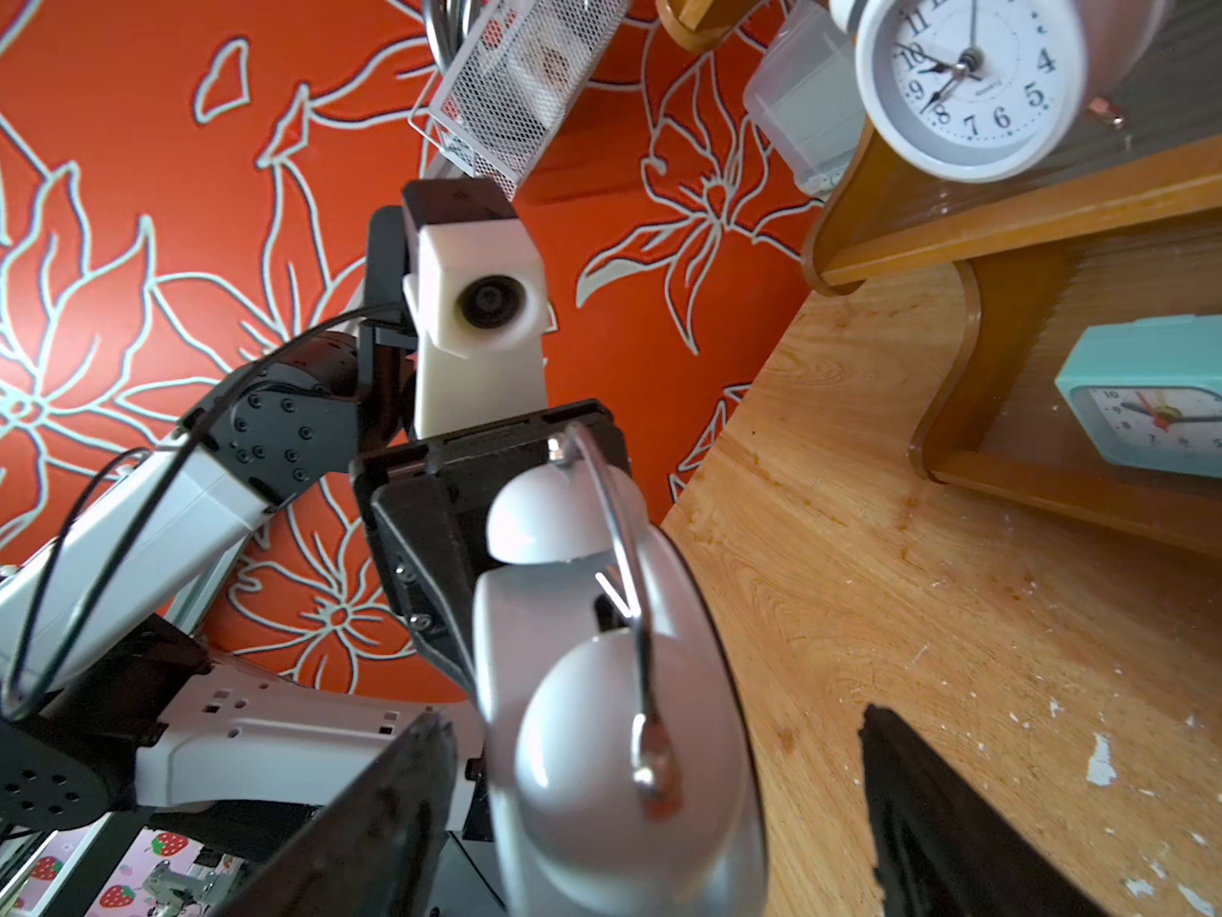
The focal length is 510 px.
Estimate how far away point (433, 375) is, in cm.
17.9
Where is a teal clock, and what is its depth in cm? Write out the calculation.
Position in the image: (1181, 390)
Endpoints: (1184, 315), (1184, 473)
Size in the image = 473 − 315 = 158 px
True size ≈ 6.4 cm
Depth = focal length × true size ÷ size in the image = 510 × 6.4 ÷ 158 = 20.7 cm
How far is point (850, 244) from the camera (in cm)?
28.6
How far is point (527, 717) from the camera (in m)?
0.084
